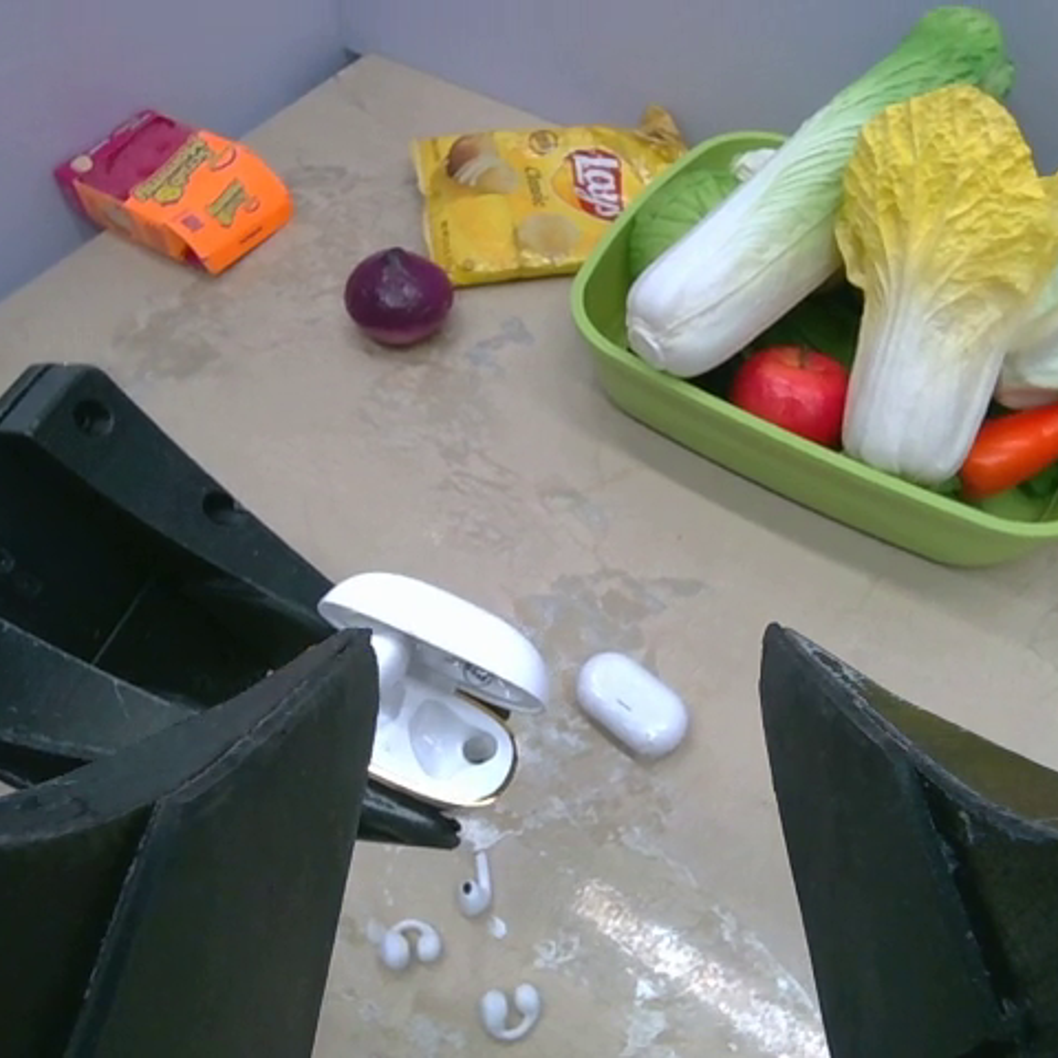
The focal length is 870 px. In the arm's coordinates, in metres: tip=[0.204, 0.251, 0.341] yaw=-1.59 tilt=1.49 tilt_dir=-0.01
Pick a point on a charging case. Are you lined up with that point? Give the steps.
Charging case: pixel (457, 666)
Spot straight below the gripper: (571, 972)
Offset right in the image ≈ -0.023 m
Offset up in the image ≈ 0.013 m
Image right, in the arm's axes = (cos(yaw), sin(yaw)) = (cos(-1.59), sin(-1.59)) = (-0.019, -1.000)
Image up, in the arm's axes = (-sin(yaw), cos(yaw)) = (1.000, -0.019)
Move = offset right × image right + offset up × image up = -0.023 × (-0.019, -1.000) + 0.013 × (1.000, -0.019) = (0.013, 0.023) m
Goal = tip + move = (0.204, 0.251) + (0.013, 0.023) = (0.217, 0.274) m
Length of the move = √(0.013² + 0.023²) = 0.026 m
Lined up (within 0.02 m)? 0.026 ≥ 0.02, so no
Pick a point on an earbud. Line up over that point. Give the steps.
Earbud: pixel (393, 948)
Spot straight below the gripper: (571, 972)
Offset right in the image ≈ -0.085 m
Offset up in the image ≈ 0.008 m
Image right, in the arm's axes = (cos(yaw), sin(yaw)) = (cos(-1.59), sin(-1.59)) = (-0.019, -1.000)
Image up, in the arm's axes = (-sin(yaw), cos(yaw)) = (1.000, -0.019)
Move = offset right × image right + offset up × image up = -0.085 × (-0.019, -1.000) + 0.008 × (1.000, -0.019) = (0.010, 0.085) m
Goal = tip + move = (0.204, 0.251) + (0.010, 0.085) = (0.214, 0.336) m
Length of the move = √(0.010² + 0.085²) = 0.086 m
Lined up already (within 0.02 m)? 0.086 ≥ 0.02, so no
